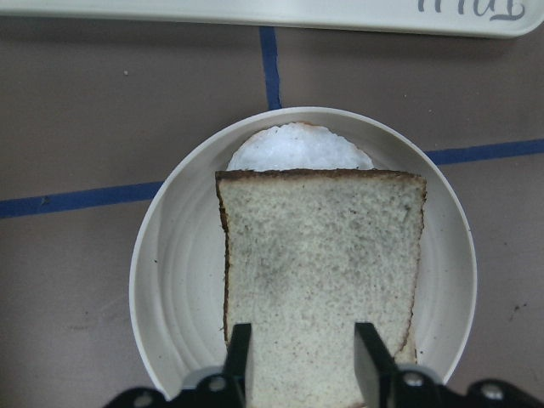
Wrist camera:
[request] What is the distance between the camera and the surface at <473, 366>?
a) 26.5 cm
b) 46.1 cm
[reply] a)
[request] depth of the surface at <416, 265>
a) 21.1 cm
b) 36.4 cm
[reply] a)
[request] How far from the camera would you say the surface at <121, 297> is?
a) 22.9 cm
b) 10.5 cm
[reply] a)
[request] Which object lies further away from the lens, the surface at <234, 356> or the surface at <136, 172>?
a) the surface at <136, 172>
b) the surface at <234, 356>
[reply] a)
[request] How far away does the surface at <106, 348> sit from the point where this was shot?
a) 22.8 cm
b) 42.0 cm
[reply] a)
